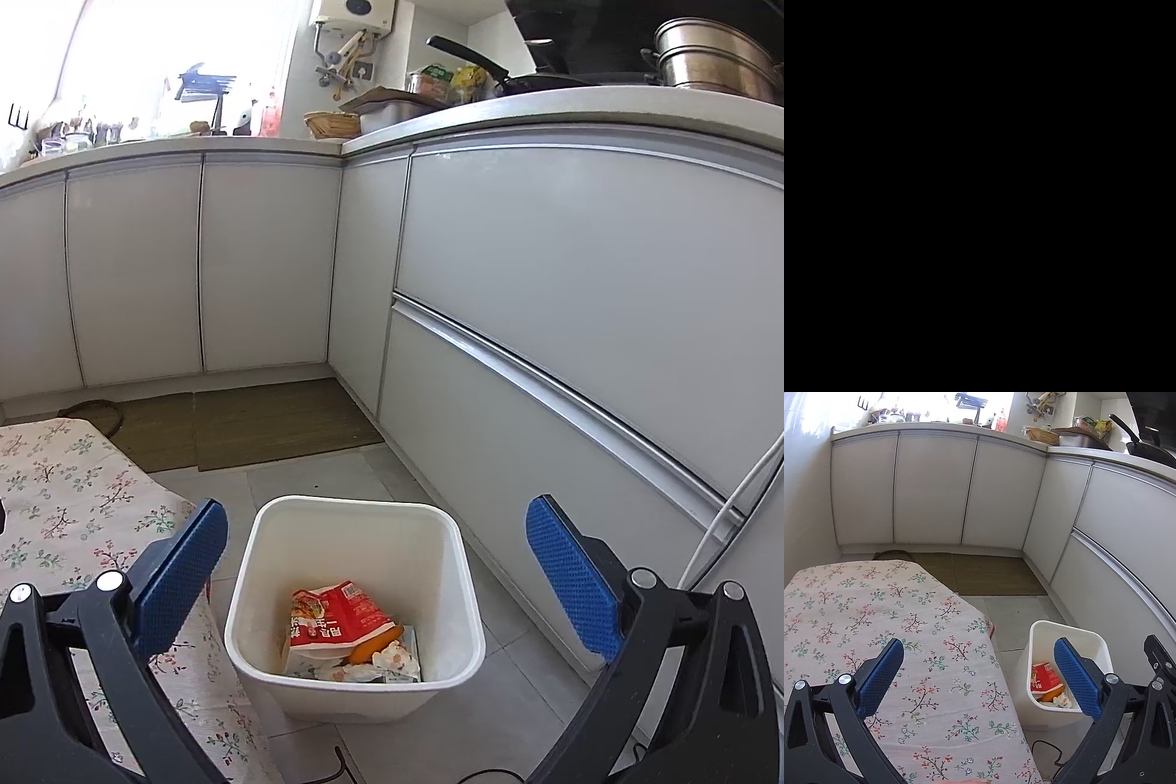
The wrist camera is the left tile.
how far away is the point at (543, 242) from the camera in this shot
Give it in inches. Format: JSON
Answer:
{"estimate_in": 16.1}
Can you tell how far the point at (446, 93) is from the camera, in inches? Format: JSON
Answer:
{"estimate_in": 40.6}
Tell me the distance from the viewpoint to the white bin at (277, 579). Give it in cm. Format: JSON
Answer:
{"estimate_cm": 39.2}
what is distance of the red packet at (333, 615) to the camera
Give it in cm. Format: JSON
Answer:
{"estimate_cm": 41.9}
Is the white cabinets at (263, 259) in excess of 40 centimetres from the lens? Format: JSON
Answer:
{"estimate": true}
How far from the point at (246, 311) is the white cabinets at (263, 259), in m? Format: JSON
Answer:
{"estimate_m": 0.157}
